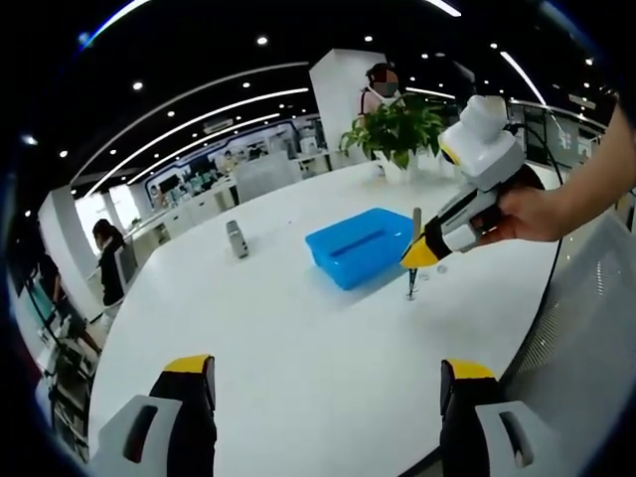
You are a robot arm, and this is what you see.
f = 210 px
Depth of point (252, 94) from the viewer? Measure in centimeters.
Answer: 328.6 cm, roughly.
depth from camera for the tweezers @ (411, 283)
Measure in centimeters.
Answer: The depth is 26.2 cm.
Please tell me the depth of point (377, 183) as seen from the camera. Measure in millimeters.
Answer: Somewhere near 754 mm.
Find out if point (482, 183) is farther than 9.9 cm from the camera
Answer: Yes
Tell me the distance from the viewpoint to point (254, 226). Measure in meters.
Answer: Close to 0.654 m.
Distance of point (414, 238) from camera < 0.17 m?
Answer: No
